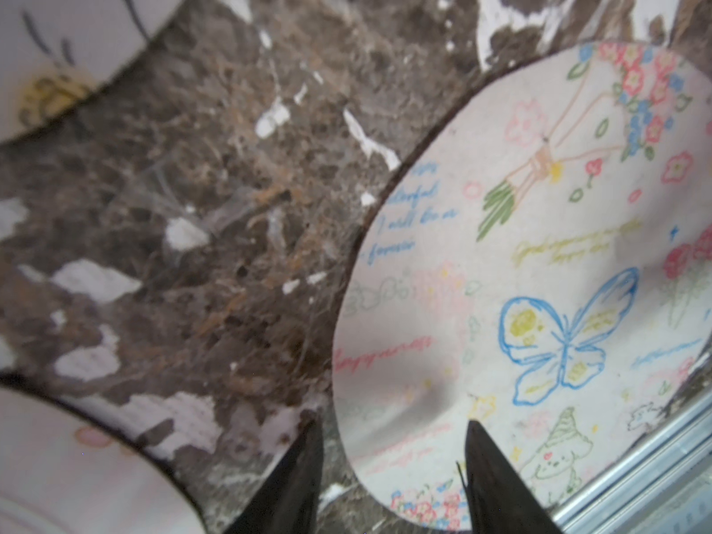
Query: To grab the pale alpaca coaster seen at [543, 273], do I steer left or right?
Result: I'm going with right.
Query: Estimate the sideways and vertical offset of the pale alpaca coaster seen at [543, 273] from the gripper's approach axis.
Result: Move the gripper 4.9 cm to the right and 4.1 cm up.
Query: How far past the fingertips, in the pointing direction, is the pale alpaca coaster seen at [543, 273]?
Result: Estimated 2.6 cm.
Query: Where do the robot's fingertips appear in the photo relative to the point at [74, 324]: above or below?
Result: In the photo, the robot's fingertips are below the point at [74, 324].
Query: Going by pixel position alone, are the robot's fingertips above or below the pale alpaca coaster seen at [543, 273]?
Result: The robot's fingertips appear below the pale alpaca coaster seen at [543, 273] in the image.
